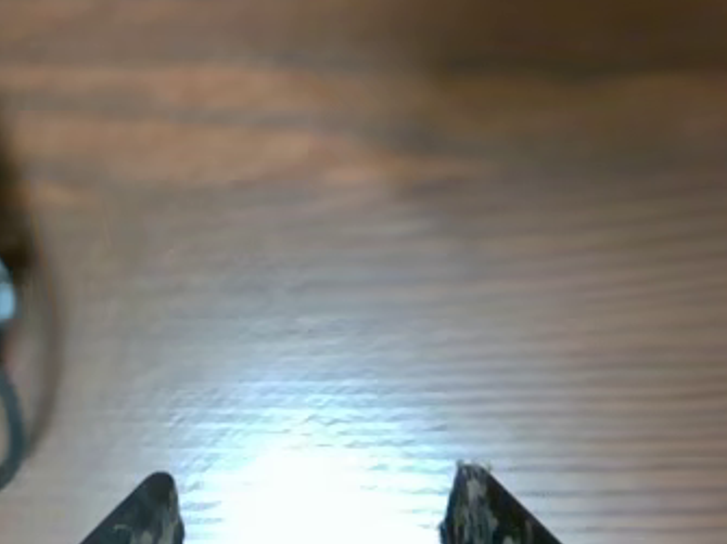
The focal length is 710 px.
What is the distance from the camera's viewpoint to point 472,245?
17.8 cm

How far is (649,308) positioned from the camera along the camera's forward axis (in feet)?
0.577

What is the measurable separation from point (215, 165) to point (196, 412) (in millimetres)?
68

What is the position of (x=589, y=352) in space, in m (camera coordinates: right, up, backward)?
(0.055, -0.020, -0.179)

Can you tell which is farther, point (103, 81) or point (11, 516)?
point (11, 516)

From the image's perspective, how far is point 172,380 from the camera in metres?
0.191

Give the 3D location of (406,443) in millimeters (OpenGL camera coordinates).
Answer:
(11, -45, -187)

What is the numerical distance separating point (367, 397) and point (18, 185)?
112mm

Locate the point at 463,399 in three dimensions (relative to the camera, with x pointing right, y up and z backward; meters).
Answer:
(0.025, -0.033, -0.184)

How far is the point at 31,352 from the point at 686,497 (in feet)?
0.589

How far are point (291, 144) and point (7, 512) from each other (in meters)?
0.140

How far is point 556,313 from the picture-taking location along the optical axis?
0.585 feet

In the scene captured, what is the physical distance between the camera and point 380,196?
178 mm

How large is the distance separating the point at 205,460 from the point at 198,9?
0.121m

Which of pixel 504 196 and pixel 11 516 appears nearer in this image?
pixel 504 196

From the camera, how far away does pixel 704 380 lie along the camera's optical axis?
177 mm

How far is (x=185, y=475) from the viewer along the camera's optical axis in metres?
0.195

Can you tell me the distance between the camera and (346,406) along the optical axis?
18.7 centimetres

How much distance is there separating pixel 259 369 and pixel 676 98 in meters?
0.121

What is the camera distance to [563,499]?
185mm

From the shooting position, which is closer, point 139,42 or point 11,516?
point 139,42
